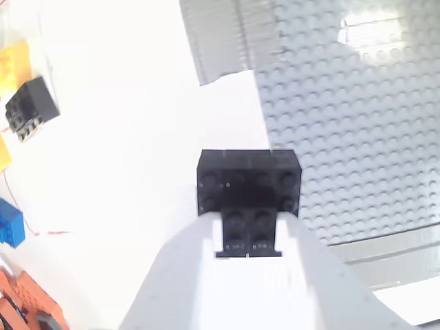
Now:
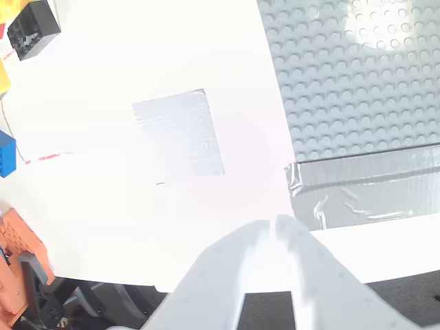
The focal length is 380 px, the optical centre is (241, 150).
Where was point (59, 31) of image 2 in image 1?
[58, 113]
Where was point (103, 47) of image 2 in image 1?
[106, 133]
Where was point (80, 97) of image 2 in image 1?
[86, 181]
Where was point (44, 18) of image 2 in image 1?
[41, 100]
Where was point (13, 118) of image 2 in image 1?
[18, 192]
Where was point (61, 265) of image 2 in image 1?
[77, 322]
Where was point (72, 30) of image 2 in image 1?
[71, 113]
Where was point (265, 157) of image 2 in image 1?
hidden
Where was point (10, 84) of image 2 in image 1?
[11, 160]
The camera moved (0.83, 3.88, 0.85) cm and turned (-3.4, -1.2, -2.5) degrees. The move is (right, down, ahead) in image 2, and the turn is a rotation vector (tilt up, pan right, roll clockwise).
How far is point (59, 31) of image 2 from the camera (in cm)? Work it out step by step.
In image 1: (58, 113)
Lens distortion: too large to triangulate
Estimated depth ≈ 21.7 cm
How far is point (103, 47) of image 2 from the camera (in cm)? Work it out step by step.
In image 1: (106, 133)
Lens distortion: too large to triangulate
Estimated depth ≈ 21.8 cm
